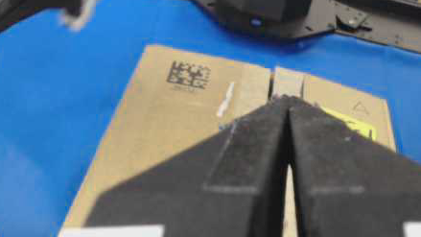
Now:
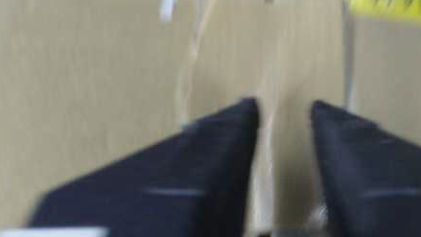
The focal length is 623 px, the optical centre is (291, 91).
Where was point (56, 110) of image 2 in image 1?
[168, 142]
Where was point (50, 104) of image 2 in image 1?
[166, 139]
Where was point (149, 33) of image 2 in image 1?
[210, 121]
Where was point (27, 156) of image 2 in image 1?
[156, 155]
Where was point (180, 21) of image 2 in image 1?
[225, 120]
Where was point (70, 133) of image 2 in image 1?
[174, 151]
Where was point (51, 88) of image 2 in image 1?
[166, 134]
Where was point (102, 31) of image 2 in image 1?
[189, 117]
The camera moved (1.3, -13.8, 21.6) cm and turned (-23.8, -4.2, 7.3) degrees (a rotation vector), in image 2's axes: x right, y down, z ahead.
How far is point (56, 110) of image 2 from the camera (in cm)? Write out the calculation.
In image 1: (168, 142)
Lens distortion: small
Corrected for the turn = (168, 142) rotated by (23.8, 4.2, -7.3) degrees = (201, -110)
Shift in y = -110 - 110 = -220 px
Pixels from centre = -110 - 91 = -201 px
Depth = (focal length * move down - pixels from centre * move ahead) / shift = (623 * (-13.8) - (-201) * 21.6) / (-220) = (-8597.4 - (-4341.6)) / (-220) = -4255.8 / (-220) = 19.3 cm
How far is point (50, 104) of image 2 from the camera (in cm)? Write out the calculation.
In image 1: (166, 139)
Lens distortion: small
Corrected for the turn = (166, 139) rotated by (23.8, 4.2, -7.3) degrees = (198, -113)
Shift in y = -113 - 104 = -217 px
Pixels from centre = -113 - 91 = -204 px
Depth = (focal length * move down - pixels from centre * move ahead) / shift = (623 * (-13.8) - (-204) * 21.6) / (-217) = (-8597.4 - (-4406.4)) / (-217) = -4191 / (-217) = 19.3 cm
